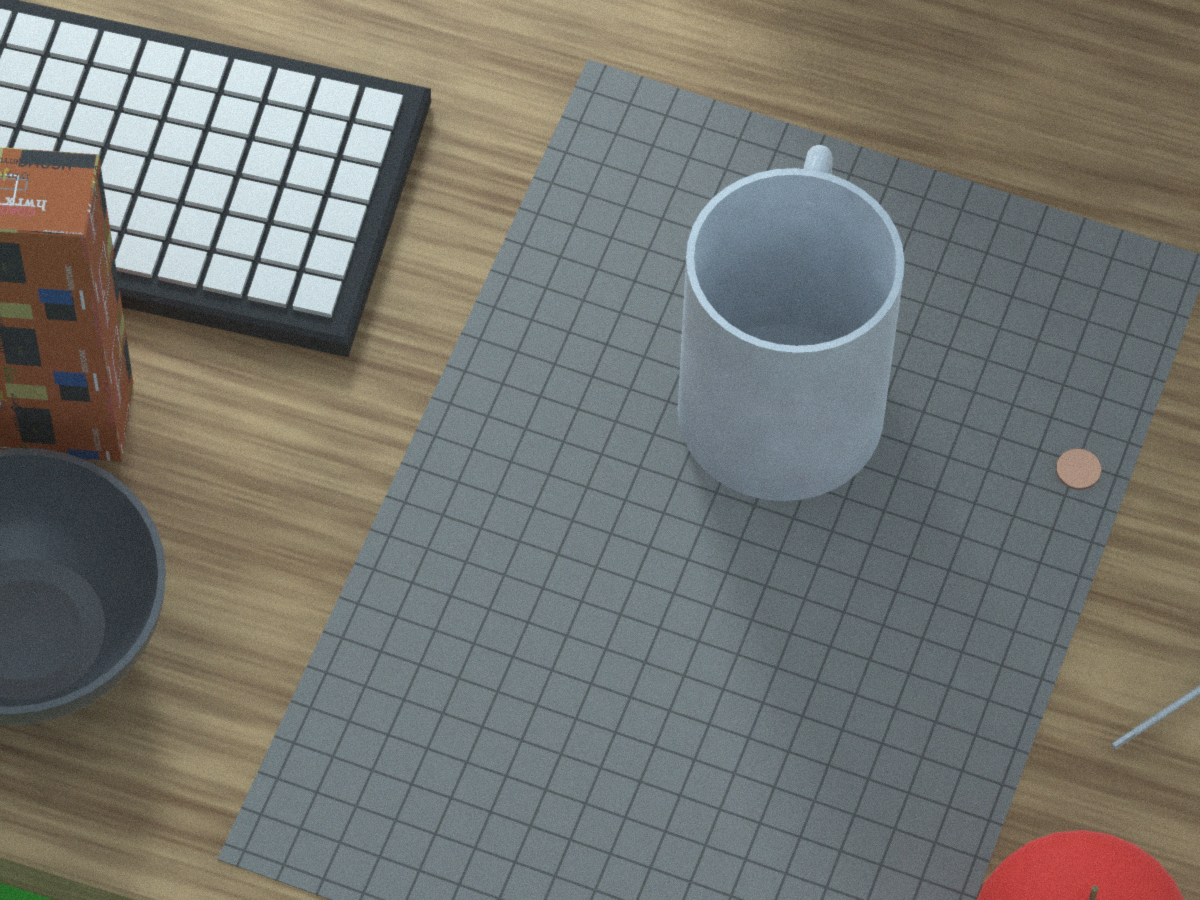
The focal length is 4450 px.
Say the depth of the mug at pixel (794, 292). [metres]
Approximately 1.80 m.
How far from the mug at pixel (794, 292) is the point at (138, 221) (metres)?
Estimated: 0.27 m.
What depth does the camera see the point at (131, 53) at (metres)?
Around 1.87 m.
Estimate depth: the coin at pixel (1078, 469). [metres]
Approximately 1.79 m.
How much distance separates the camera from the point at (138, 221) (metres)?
1.83 m from the camera.
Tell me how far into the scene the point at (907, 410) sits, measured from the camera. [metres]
The depth is 1.81 m.
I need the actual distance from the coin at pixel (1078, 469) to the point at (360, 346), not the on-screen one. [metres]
0.30 m
